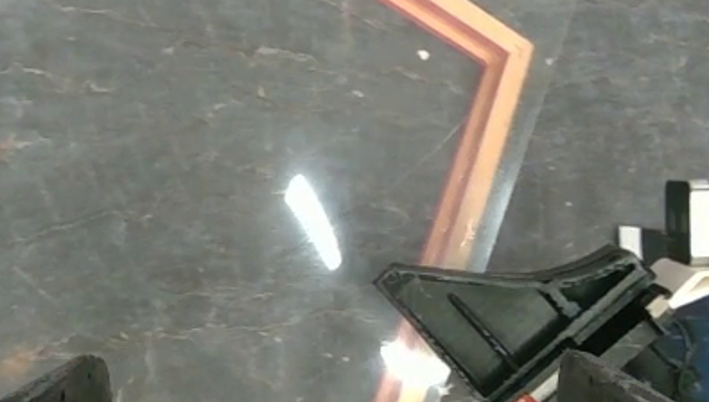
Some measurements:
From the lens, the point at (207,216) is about 41 centimetres away.
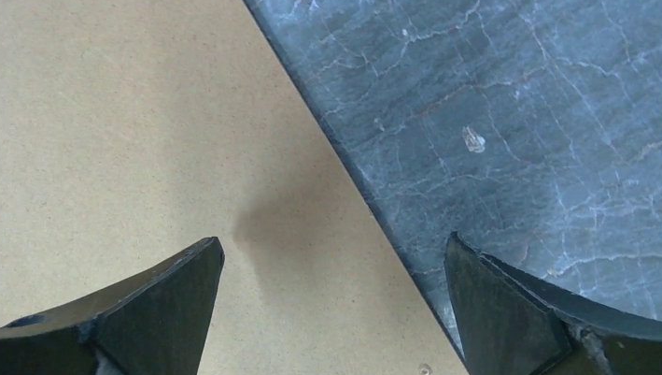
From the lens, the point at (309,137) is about 15 centimetres away.
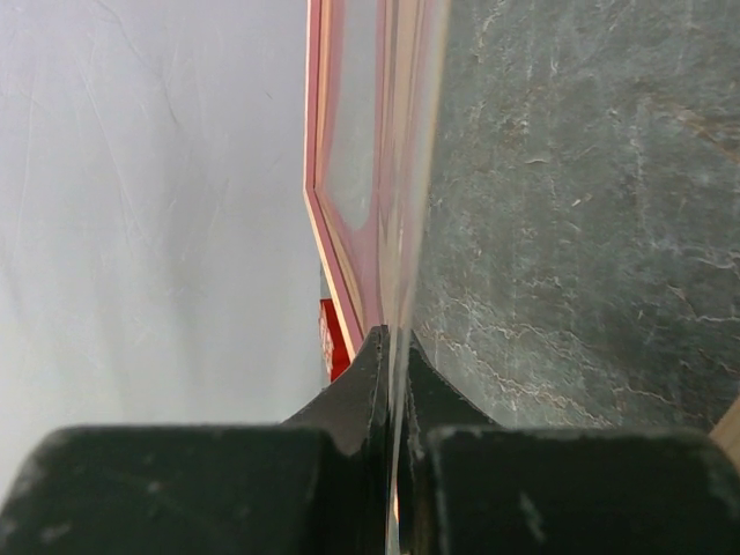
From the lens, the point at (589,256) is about 12 centimetres away.
